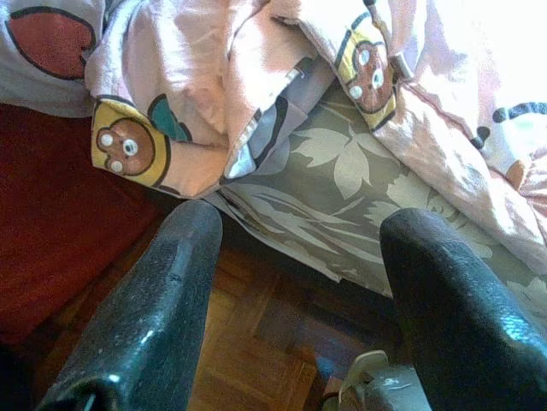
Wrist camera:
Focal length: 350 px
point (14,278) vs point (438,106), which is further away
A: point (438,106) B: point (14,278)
B: point (14,278)
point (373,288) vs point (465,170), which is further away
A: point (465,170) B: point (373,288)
B: point (373,288)
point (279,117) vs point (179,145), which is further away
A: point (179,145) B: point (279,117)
A: point (179,145)
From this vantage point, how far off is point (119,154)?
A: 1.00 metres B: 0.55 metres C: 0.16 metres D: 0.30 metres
D: 0.30 metres
